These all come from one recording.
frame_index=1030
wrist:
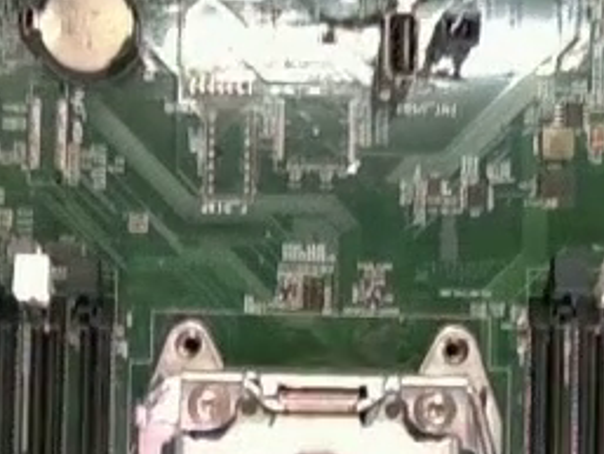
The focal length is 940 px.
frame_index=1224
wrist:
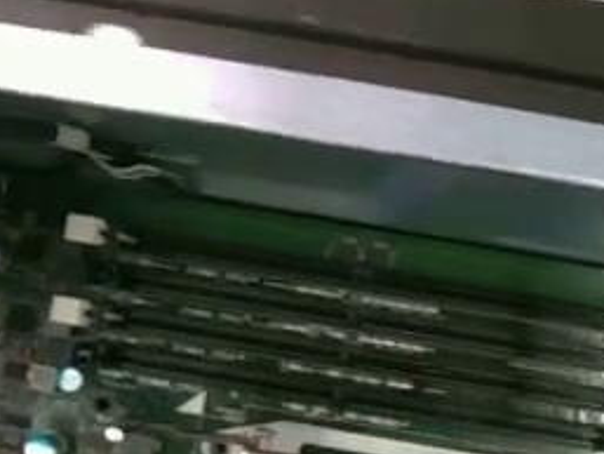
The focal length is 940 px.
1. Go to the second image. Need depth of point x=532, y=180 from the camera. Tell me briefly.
0.098 m from the camera.
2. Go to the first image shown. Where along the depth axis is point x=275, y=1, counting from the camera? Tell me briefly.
It's about 0.207 m away.
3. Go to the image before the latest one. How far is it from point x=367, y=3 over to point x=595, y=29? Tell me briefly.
It comes to 0.050 m.
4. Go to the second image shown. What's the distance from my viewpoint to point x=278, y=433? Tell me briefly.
Approximately 0.240 m.
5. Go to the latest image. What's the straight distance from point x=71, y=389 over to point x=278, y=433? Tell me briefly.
Best guess: 0.055 m.
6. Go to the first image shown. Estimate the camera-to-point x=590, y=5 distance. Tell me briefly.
It's roughly 0.209 m from the lens.
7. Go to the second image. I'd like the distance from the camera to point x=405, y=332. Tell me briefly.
The depth is 0.243 m.
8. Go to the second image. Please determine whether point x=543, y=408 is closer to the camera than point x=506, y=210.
No
